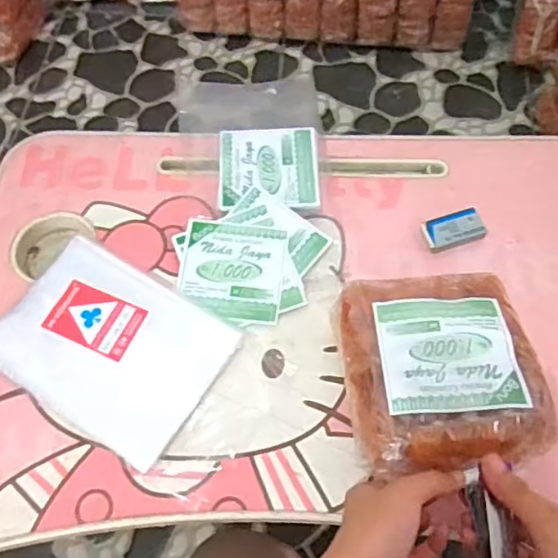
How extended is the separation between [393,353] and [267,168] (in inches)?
8.92

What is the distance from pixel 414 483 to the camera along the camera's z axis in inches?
13.99

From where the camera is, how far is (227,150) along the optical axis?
55.5 cm

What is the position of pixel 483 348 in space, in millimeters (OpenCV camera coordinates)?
(140, 48, 399)

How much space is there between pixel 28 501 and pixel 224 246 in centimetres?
25.1

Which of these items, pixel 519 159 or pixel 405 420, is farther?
pixel 519 159

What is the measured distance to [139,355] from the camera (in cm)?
47.3

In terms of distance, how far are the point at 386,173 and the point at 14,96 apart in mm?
653

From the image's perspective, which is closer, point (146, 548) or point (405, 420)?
point (405, 420)

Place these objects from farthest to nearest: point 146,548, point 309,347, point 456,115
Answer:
point 456,115 > point 146,548 > point 309,347

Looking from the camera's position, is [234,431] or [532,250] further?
[532,250]

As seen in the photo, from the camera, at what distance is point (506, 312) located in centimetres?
42.6

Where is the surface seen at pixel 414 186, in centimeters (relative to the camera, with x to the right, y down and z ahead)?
(12.7, -8.6, 54.7)

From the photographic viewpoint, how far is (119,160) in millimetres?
561

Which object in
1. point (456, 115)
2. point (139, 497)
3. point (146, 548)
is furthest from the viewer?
point (456, 115)

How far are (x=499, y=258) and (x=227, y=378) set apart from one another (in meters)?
0.26

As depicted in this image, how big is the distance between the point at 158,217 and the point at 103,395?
6.79 inches

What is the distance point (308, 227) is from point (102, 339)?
20.0 centimetres

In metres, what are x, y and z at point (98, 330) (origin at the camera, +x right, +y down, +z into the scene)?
(-0.148, 0.042, 0.481)

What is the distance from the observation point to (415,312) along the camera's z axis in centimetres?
42.0

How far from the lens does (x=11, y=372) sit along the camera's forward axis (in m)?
0.47

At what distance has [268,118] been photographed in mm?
887

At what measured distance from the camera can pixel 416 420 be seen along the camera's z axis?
37.6cm
